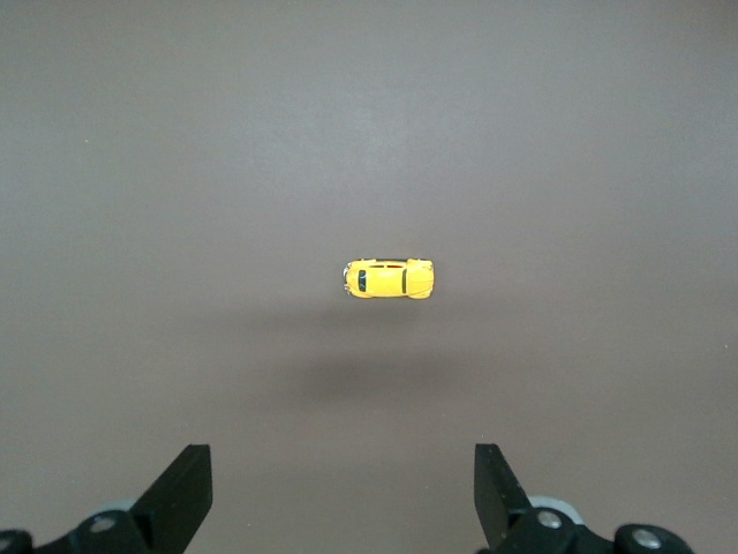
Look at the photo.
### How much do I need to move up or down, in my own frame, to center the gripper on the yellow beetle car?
The TCP, moving up or down in the tool frame to center on the yellow beetle car, needs to go 3.5 centimeters up.

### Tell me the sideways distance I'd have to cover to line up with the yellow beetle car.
Taken left-right from the claw, the yellow beetle car is located 2.0 centimeters to the right.

